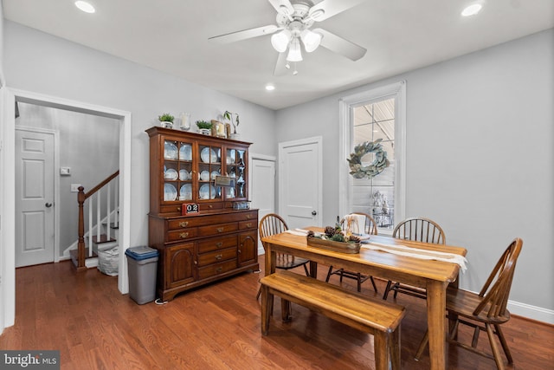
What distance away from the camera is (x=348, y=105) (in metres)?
3.93

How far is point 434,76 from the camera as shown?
307 cm

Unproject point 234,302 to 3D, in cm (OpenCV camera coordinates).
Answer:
(-48, 132, 279)

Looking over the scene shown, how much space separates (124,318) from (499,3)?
4372 mm

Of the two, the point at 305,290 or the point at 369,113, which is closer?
the point at 305,290

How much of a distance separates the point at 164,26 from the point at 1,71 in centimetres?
137

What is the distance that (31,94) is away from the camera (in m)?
2.37

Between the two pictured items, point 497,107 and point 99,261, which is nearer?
point 497,107

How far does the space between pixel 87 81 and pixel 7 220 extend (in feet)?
5.15

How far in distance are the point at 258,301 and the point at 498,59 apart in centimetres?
371

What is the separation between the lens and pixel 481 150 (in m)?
2.75

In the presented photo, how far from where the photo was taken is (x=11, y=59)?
90.8 inches

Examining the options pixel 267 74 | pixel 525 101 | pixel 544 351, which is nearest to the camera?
pixel 544 351

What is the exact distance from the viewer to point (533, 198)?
2.46 m

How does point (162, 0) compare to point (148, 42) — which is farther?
point (148, 42)

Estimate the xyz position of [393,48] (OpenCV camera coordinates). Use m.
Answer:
(1.28, -1.49, 2.73)

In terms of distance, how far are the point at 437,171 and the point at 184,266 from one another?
10.7ft

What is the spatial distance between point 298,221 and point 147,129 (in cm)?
280

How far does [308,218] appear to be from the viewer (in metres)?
4.36

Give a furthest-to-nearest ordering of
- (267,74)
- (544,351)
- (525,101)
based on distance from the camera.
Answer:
(267,74) > (525,101) > (544,351)

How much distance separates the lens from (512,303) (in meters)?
2.58

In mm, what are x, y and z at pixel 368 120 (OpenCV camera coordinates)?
(1386, -972, 3770)

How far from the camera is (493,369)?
1.80 meters
